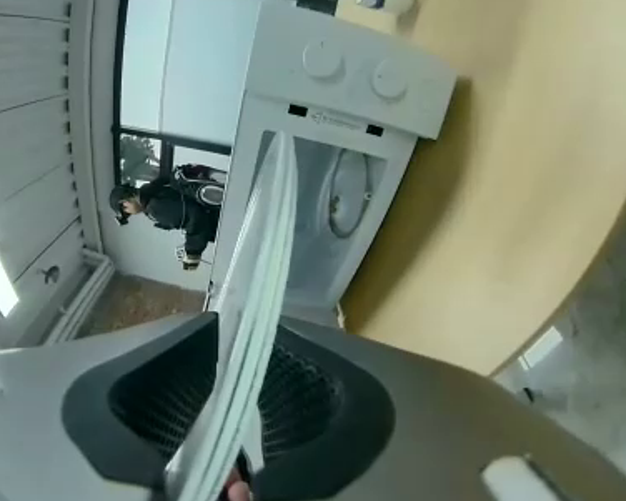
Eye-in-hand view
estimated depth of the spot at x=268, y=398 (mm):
98
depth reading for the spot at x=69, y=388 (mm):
43
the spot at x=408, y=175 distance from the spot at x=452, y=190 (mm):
91
